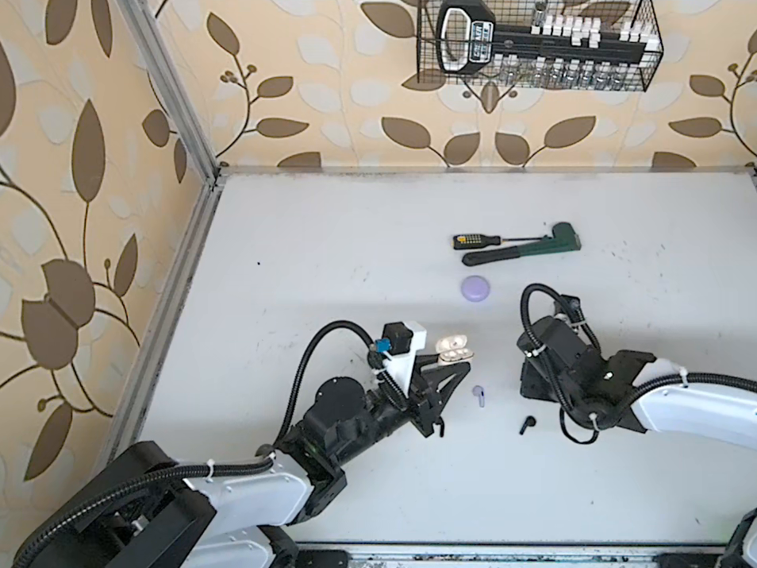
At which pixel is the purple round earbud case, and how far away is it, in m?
(475, 287), 1.040 m
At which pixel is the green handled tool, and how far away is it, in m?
(486, 249), 1.091 m
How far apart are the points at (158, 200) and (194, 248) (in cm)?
11.5
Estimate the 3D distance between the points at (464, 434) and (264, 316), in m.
0.403
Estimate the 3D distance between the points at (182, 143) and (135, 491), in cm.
88.5
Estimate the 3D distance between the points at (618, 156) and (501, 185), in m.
0.256
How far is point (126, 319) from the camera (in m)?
0.983
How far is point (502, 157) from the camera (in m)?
1.248
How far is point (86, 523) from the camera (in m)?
0.447
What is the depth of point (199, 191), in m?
1.265
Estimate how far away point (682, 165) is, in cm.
125.0
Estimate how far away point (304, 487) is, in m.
0.616
